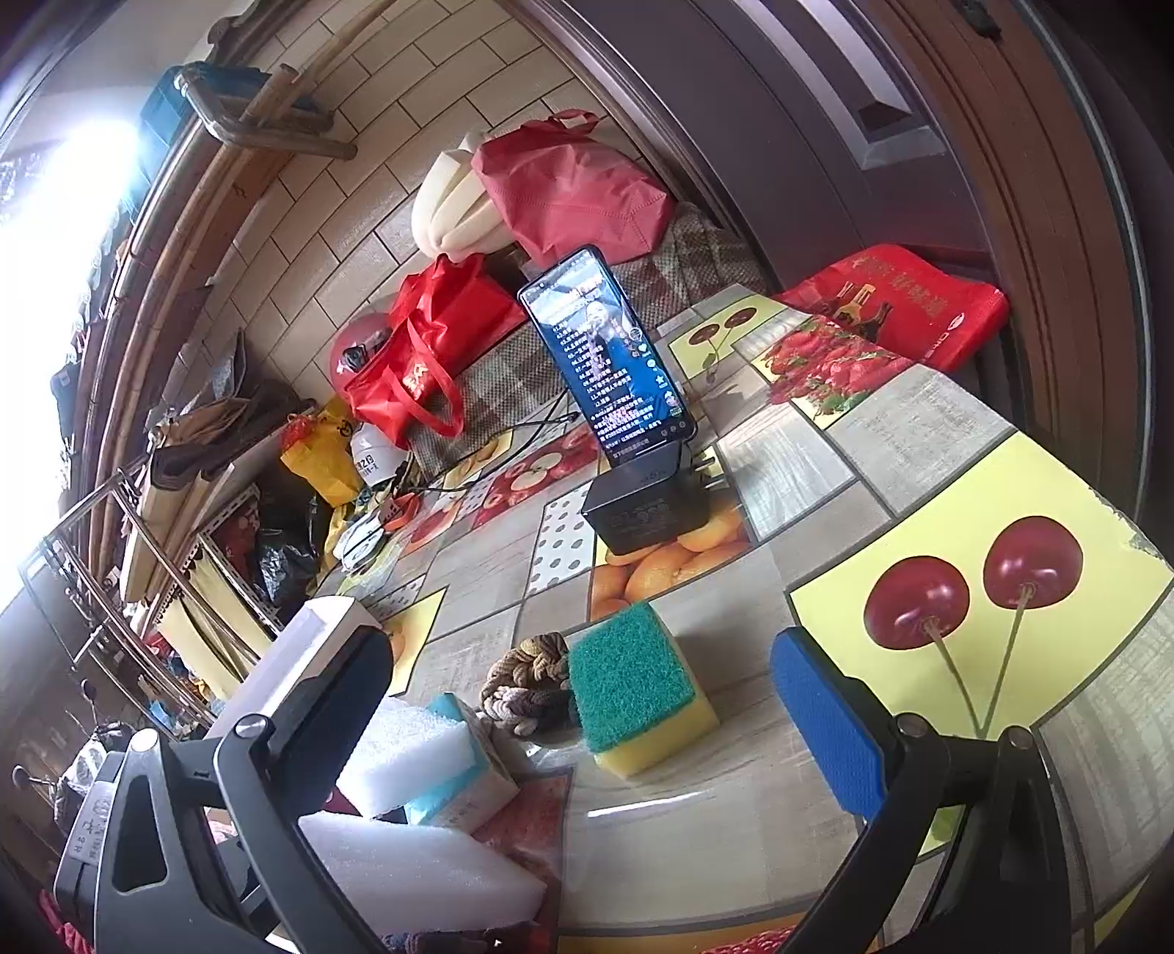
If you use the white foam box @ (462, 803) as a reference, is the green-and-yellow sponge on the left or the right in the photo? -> right
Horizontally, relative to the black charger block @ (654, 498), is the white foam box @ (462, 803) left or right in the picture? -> left
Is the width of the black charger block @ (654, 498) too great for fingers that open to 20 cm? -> no
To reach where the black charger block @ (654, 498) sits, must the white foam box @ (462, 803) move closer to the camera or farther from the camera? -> farther
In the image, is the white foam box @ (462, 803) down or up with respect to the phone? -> down
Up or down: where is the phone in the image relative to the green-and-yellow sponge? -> up
